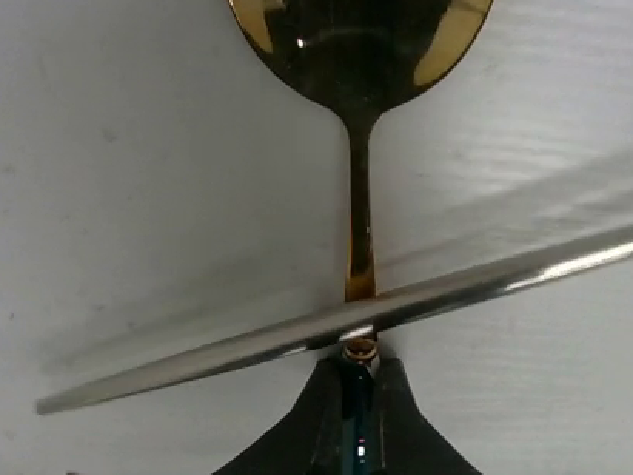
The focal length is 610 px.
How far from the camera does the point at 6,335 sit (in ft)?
0.482

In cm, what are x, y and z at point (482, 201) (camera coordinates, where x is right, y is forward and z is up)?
(3.4, 12.3, 0.7)

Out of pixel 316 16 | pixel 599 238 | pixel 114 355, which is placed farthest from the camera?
pixel 114 355

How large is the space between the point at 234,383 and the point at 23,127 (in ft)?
0.245

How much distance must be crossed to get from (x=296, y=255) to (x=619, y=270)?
0.073 meters

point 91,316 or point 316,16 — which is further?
point 91,316

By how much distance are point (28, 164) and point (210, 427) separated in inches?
3.23

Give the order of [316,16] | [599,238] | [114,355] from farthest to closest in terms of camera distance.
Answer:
[114,355] → [599,238] → [316,16]

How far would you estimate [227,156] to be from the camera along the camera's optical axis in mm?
119

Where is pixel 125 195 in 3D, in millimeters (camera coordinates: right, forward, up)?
(-37, 125, 8)

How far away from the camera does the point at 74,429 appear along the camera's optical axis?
0.166 metres

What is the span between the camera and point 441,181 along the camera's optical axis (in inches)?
4.75

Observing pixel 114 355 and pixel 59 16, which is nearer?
pixel 59 16

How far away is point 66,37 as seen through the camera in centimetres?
10.8

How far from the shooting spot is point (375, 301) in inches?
5.42

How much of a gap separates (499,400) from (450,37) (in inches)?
3.89

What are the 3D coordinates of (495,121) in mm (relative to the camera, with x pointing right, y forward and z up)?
(34, 113, 22)

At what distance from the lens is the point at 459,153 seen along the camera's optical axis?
11.7 cm

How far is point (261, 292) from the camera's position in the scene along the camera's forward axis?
0.138m

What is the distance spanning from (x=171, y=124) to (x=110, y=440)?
0.318 feet

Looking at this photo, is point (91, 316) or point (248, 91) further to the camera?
point (91, 316)

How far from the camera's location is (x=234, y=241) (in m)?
0.130

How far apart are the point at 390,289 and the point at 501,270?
0.025m
